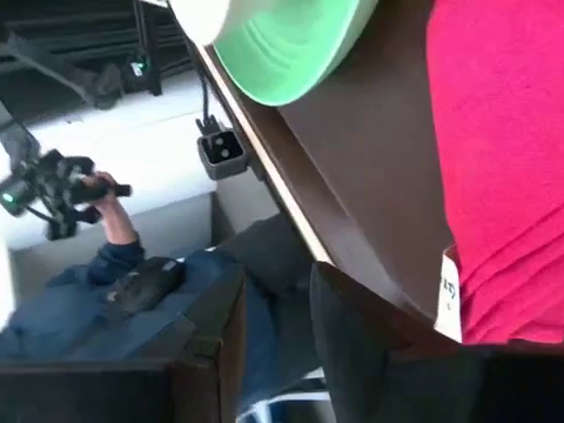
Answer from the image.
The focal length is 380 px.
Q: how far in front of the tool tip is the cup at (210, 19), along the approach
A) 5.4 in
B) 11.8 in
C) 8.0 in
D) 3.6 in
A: A
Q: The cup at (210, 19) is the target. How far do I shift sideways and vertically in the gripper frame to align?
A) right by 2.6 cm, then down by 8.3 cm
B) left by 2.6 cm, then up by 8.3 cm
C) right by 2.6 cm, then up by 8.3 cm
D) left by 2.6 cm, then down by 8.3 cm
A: B
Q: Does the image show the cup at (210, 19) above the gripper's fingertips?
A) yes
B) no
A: A
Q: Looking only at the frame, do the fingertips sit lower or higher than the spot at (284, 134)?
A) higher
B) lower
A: B
